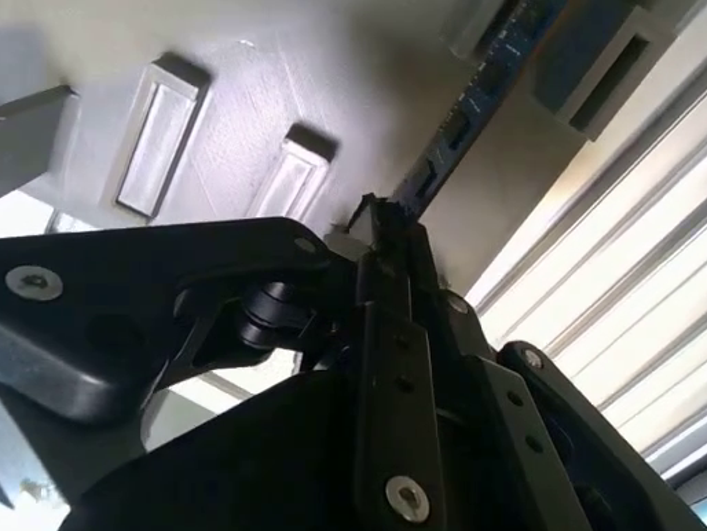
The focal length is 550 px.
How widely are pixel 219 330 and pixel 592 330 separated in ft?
0.582

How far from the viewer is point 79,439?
0.067 m

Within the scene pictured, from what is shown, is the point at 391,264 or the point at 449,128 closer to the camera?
the point at 391,264

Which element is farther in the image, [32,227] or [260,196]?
[32,227]

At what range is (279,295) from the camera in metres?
0.105

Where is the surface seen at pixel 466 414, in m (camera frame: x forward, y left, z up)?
(0.090, -0.019, -0.025)

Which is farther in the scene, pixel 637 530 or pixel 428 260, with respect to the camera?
pixel 428 260

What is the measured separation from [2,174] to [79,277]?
0.122 meters

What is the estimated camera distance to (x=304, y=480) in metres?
0.069

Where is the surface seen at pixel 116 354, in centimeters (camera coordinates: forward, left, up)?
(7.0, 3.0, -1.1)

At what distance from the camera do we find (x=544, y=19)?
13.2 centimetres

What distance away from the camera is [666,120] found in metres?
0.182

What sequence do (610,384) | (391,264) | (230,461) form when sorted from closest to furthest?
1. (230,461)
2. (391,264)
3. (610,384)

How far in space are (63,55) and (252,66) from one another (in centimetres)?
6.3

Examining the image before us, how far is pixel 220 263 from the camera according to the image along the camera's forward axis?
95mm

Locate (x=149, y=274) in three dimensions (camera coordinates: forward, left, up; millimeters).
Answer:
(85, 31, -1)

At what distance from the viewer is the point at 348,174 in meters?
0.194

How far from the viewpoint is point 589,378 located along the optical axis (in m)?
0.239

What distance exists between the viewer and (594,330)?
226 mm

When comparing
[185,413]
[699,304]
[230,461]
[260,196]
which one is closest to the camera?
[230,461]

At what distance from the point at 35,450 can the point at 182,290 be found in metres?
0.030

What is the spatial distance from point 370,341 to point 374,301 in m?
0.015

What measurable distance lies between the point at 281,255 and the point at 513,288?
0.450 ft
